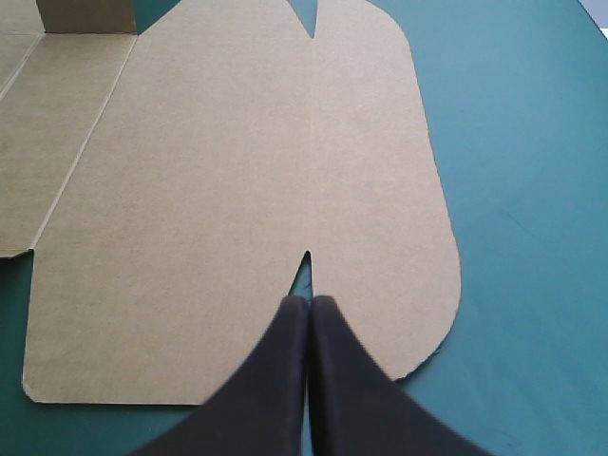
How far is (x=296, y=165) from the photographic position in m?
0.37

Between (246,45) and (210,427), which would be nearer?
(210,427)

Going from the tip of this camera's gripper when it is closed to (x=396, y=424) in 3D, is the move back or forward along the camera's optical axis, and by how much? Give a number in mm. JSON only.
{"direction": "back", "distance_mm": 55}

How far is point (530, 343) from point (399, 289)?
8.0 cm

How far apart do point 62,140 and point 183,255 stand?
6.15 inches

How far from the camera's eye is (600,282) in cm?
30.7

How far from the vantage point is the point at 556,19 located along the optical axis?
528mm

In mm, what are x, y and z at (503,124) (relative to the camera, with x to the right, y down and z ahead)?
(173, -70, 408)

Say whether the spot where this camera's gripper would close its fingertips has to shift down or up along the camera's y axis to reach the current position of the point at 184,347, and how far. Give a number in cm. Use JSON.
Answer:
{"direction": "down", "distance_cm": 4.9}

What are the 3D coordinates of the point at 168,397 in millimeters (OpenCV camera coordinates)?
(-71, 102, 252)

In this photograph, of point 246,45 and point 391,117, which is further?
point 246,45

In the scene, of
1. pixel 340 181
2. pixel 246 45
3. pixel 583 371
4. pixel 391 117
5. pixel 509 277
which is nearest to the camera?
pixel 583 371

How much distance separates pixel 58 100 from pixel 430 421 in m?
0.43

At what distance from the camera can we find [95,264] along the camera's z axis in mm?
303

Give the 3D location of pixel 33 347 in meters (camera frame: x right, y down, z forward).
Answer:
(-0.152, 0.080, 0.267)

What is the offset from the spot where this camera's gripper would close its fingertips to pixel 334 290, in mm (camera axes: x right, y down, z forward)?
(19, 21, 174)

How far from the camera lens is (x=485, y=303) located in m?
0.29

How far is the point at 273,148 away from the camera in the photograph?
38.1cm

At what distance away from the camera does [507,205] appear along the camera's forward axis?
0.35 metres

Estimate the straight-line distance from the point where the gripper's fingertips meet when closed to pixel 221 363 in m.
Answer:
0.16

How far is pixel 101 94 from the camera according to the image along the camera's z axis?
41.7 centimetres

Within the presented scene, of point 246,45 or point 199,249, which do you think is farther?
point 246,45

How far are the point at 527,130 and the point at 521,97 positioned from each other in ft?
0.16

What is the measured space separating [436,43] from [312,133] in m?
0.20

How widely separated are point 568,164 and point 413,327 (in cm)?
20.3

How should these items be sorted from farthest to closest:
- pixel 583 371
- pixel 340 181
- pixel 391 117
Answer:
pixel 391 117, pixel 340 181, pixel 583 371

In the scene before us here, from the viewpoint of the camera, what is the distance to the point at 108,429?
9.49 inches
